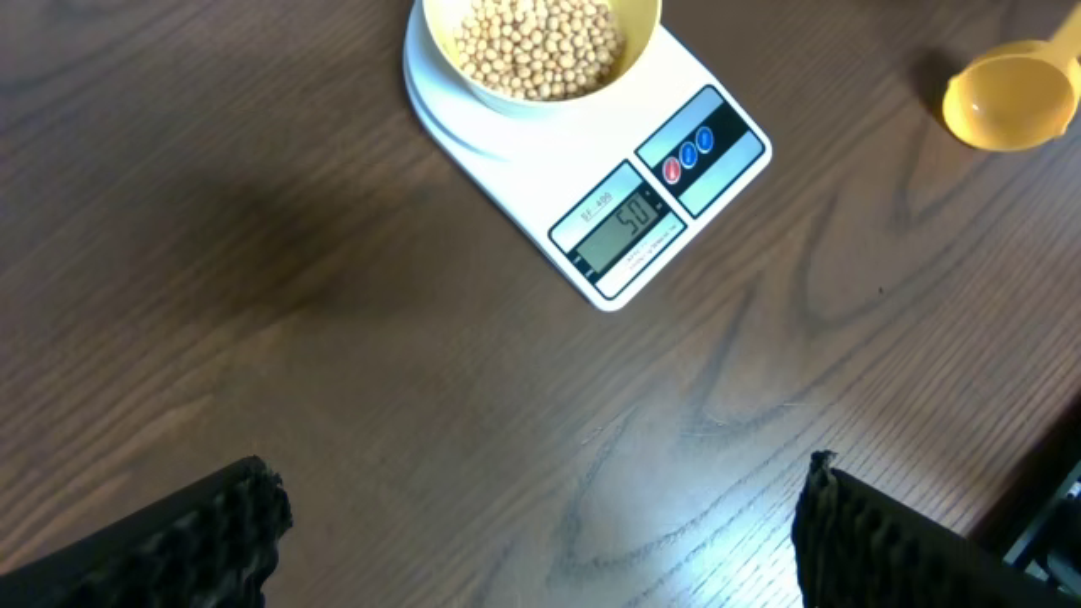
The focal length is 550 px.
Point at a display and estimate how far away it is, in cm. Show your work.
Pixel: (632, 218)
Endpoints: (586, 263), (647, 204)
Span in pixels = √((647 - 586)² + (263 - 204)²) = 85 px
Real span ≈ 5.2 cm
Distance = focal length · real span / span in pixels = 550 · 5.2 / 85 = 33.6 cm
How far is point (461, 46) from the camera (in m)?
0.30
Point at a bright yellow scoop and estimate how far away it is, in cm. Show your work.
Pixel: (1015, 92)
Endpoints: (1003, 45), (1049, 138)
Span in pixels = √((1049 - 1003)² + (138 - 45)²) = 104 px
Real span ≈ 6.5 cm
Distance = focal length · real span / span in pixels = 550 · 6.5 / 104 = 34.4 cm
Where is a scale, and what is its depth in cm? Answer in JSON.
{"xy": [613, 179], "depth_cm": 32.7}
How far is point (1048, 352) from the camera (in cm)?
35.0
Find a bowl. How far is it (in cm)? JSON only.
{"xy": [635, 26], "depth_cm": 29.4}
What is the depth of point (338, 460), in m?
0.32
